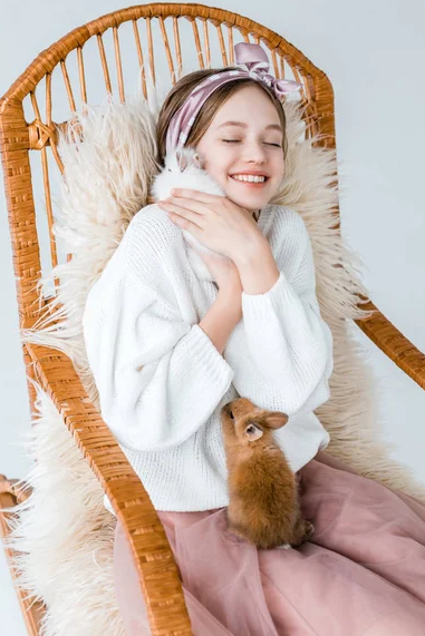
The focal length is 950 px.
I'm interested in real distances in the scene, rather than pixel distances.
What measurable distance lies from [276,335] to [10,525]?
0.72m

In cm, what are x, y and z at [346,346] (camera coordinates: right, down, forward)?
(25, 5, 176)

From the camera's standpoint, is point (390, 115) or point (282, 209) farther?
point (390, 115)

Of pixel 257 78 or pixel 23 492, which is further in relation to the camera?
pixel 23 492

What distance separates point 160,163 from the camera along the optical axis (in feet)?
5.08

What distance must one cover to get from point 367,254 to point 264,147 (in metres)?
0.91

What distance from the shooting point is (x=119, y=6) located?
2058 mm

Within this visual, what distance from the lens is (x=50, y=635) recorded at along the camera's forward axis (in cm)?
143

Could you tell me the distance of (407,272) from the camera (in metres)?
2.34

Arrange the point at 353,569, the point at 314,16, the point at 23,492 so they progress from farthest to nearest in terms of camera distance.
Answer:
the point at 314,16 → the point at 23,492 → the point at 353,569

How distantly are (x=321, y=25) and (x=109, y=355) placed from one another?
1.23 meters

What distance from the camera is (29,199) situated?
5.15ft

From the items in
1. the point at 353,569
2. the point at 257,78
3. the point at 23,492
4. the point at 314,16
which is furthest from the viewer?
the point at 314,16

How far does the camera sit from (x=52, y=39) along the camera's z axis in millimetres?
2015

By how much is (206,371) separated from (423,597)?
412 mm

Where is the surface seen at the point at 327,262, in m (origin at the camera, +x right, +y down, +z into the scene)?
(0.21, -0.10, 1.70)

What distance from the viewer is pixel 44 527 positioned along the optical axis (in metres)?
1.50

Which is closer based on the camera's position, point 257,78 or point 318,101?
point 257,78

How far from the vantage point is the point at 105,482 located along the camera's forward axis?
3.80ft

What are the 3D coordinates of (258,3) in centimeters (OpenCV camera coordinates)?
(11, -72, 218)

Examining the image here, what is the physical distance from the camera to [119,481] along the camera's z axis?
1.16m

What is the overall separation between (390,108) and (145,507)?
5.03ft

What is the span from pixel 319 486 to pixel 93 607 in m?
0.38
